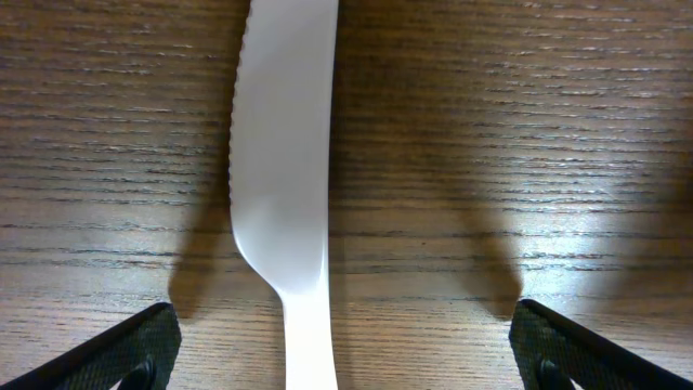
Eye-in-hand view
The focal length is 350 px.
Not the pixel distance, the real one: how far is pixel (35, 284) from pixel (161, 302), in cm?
approximately 4.1 cm

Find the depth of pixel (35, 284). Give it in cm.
approximately 9.9 cm

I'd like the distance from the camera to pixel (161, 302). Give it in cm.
approximately 9.1 cm

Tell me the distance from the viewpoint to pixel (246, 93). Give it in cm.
approximately 7.0 cm

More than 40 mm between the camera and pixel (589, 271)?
yep

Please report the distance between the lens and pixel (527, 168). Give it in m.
approximately 0.082 m

